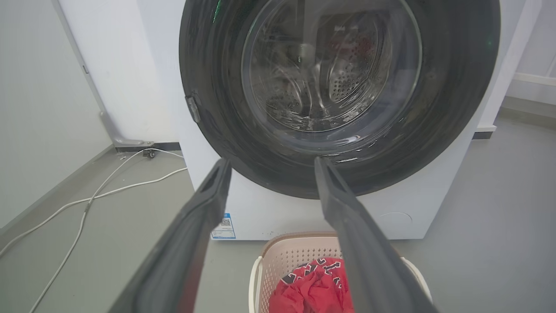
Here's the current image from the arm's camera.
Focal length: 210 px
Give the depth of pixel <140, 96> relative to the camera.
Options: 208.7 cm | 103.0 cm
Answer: 103.0 cm
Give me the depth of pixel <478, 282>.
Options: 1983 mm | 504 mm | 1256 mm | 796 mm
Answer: 504 mm
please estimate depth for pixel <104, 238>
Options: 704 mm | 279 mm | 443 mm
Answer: 704 mm
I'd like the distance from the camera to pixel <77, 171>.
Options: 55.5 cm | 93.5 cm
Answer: 93.5 cm
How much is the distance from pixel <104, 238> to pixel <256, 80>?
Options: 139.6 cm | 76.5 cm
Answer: 76.5 cm
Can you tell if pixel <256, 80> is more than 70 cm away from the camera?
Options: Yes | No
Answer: No
